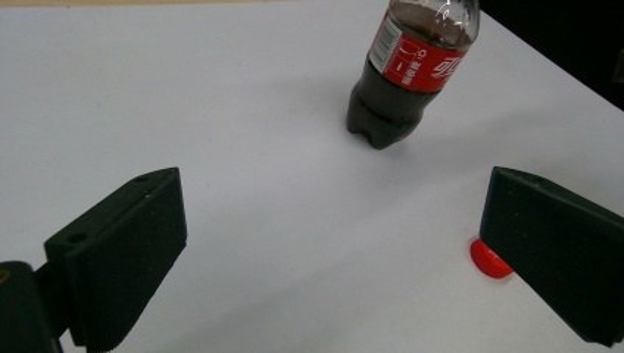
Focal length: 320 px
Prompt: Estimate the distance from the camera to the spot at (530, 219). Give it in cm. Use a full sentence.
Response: The spot at (530, 219) sits 7.5 cm from the camera.

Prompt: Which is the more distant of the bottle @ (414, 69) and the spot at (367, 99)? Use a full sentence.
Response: Seen from the camera, of the bottle @ (414, 69) and the spot at (367, 99) the further one is the spot at (367, 99).

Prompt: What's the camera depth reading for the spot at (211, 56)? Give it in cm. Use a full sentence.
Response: The spot at (211, 56) lies at roughly 29.7 cm from the camera.

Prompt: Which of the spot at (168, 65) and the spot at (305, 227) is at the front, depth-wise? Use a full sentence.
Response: For the spot at (168, 65) versus the spot at (305, 227), closer to the camera is the spot at (305, 227).

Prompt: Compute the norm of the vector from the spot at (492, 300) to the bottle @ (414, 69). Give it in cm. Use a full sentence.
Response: As the crow flies, the spot at (492, 300) to the bottle @ (414, 69) is 16.4 cm.

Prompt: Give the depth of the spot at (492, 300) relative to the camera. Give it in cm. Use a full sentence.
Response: The distance between the lens and the spot at (492, 300) is 21.4 cm.

